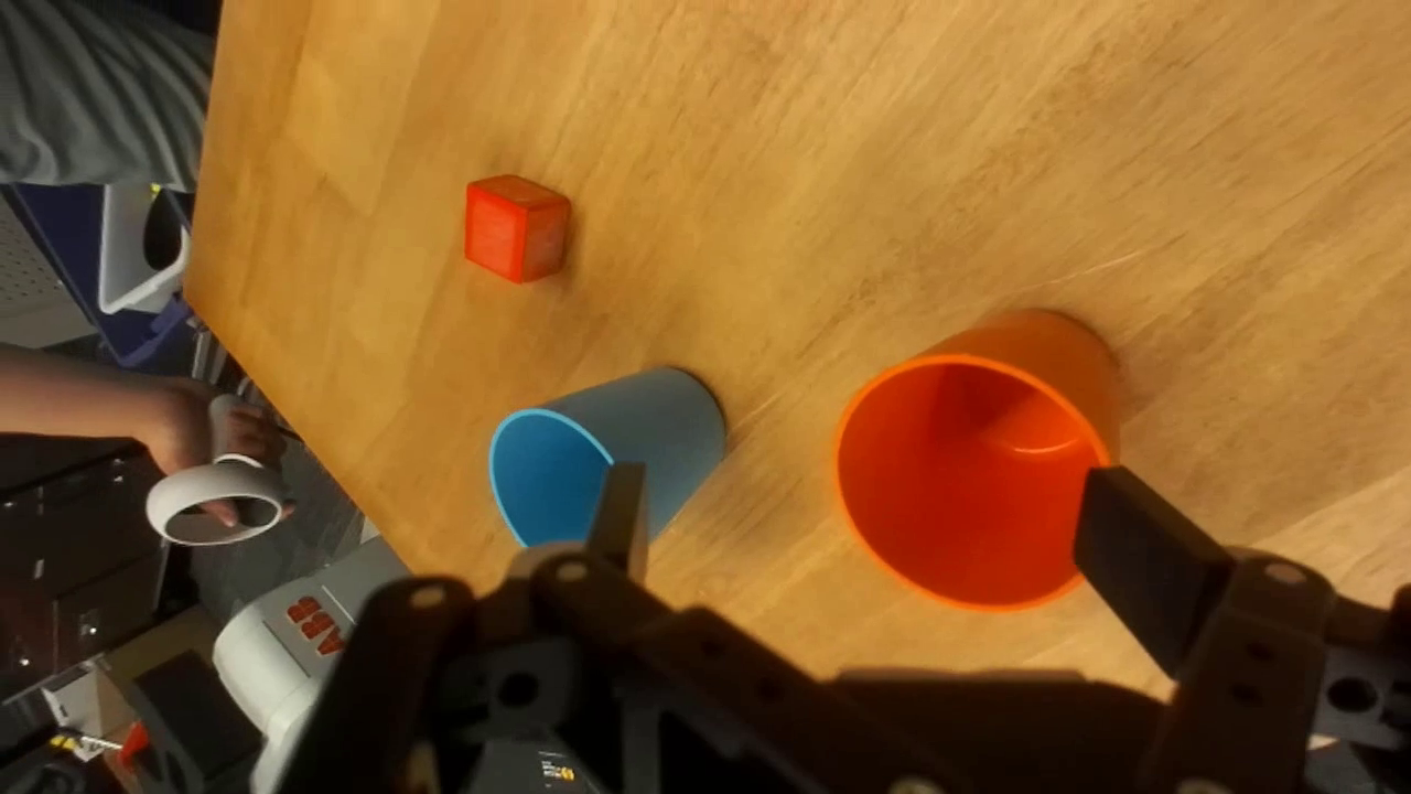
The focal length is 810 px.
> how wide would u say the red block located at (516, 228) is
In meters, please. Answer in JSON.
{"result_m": 0.047}
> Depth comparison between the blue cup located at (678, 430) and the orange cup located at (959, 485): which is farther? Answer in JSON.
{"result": "blue cup"}
